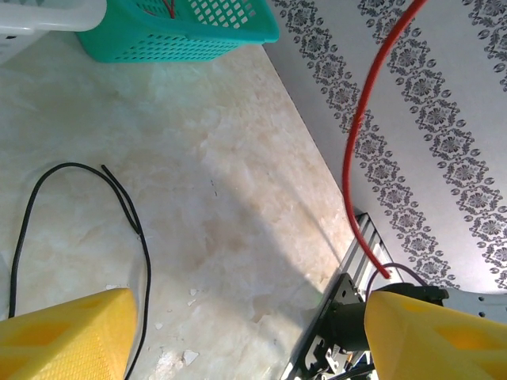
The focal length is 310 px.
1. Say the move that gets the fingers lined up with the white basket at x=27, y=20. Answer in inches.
left 4.8 inches, then up 3.3 inches
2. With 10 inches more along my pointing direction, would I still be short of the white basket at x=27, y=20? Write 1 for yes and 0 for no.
0
